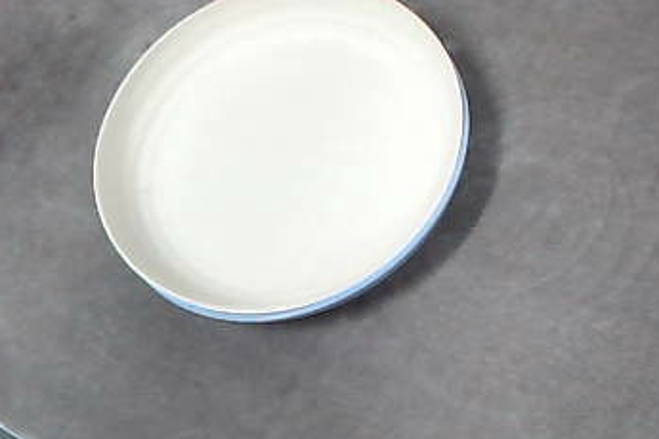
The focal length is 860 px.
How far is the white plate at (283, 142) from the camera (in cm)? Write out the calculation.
True size ≈ 19.9 cm
Edges: (148, 281), (414, 15)
Size in pixels = √((414 − 148)² + (281 − 15)²) = 376 px
Distance = focal length × true size / size in pixels = 860 × 19.9 / 376 = 45.5 cm
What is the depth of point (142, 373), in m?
0.454
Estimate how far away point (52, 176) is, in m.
0.529
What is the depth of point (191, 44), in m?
0.509
